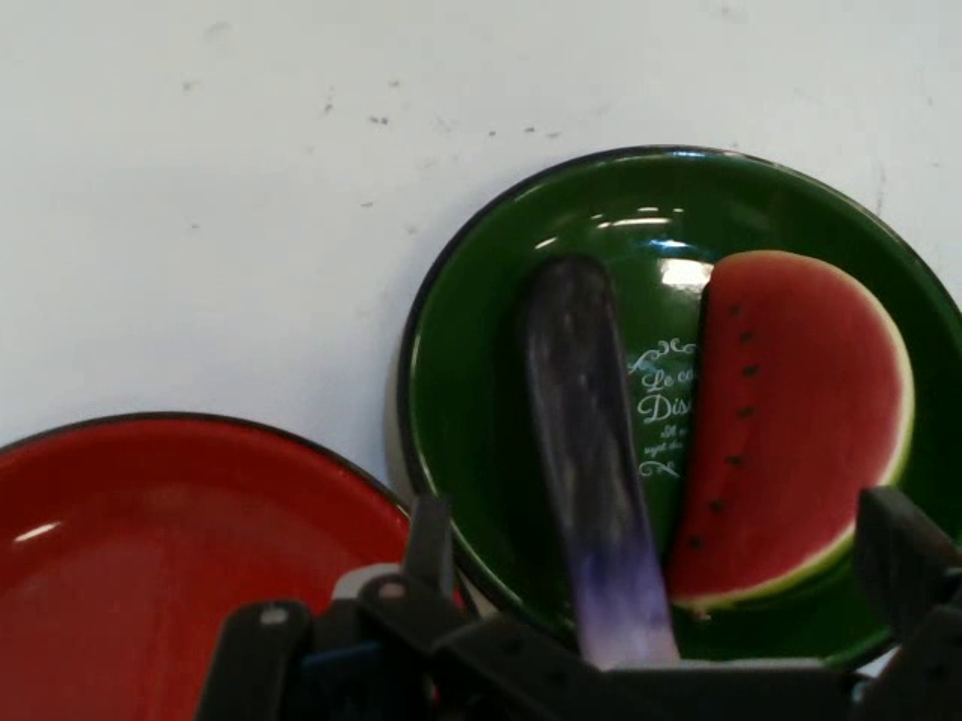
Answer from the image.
Operator: how wide the watermelon slice is?
Robot: 8.1 centimetres
Operator: Estimate the distance between the camera and the green plate.
Robot: 40.4 centimetres
